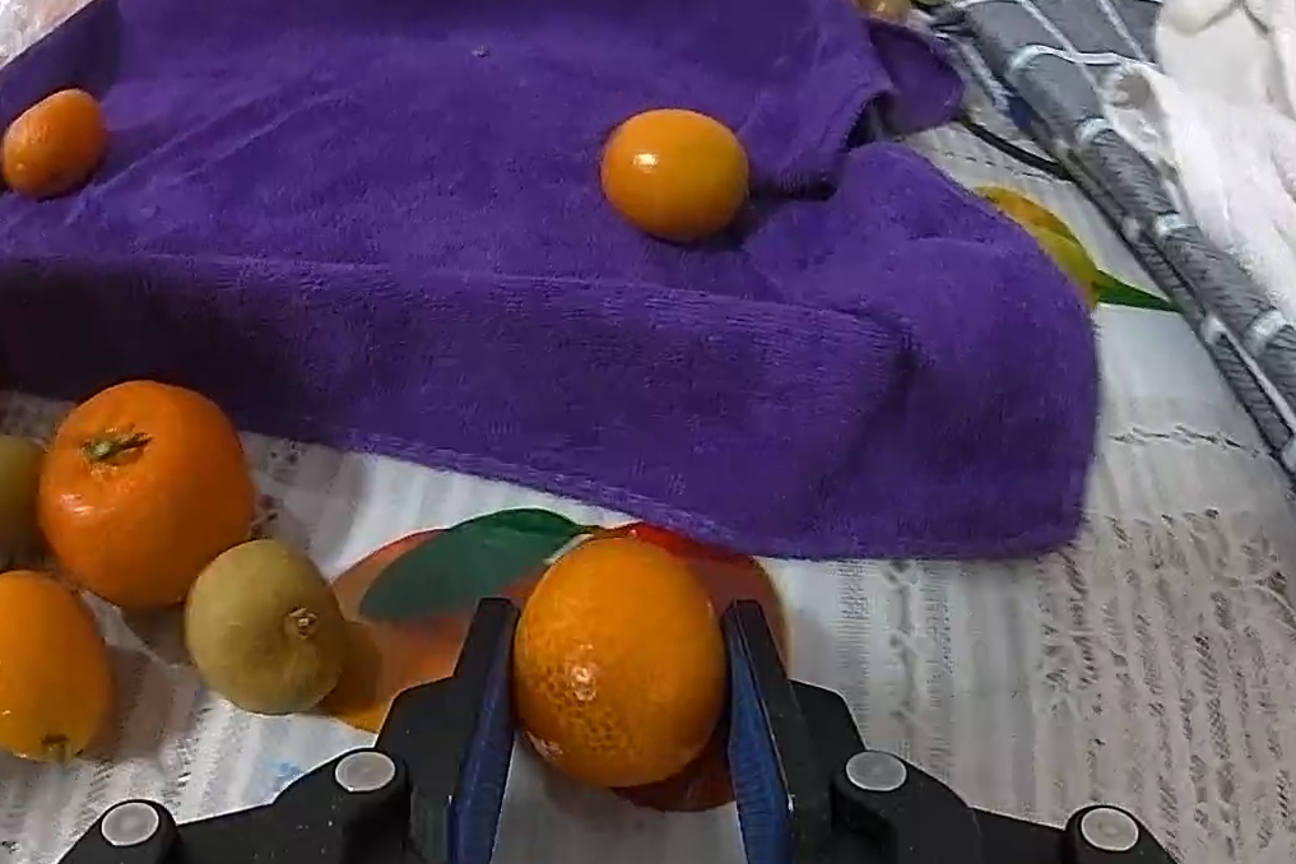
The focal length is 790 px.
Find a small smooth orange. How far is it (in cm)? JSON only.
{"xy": [670, 175], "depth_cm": 17.4}
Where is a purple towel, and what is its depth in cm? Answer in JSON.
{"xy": [345, 221], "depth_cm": 19.8}
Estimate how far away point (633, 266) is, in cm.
18.3
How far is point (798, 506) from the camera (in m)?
0.134
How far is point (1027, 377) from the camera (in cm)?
12.9
